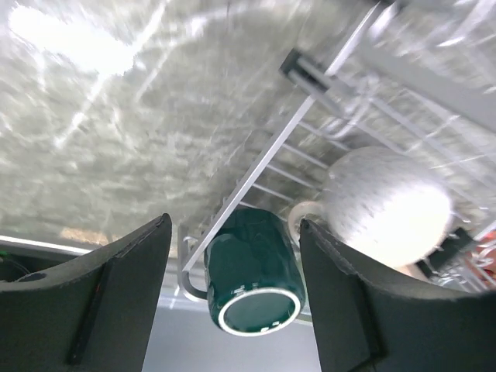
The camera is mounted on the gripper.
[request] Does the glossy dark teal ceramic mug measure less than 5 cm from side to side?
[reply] no
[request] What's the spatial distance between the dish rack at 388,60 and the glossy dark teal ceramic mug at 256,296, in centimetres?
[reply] 18.6 cm
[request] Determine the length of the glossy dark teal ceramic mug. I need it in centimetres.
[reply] 11.5 cm
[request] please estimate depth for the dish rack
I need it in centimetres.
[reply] 15.9 cm
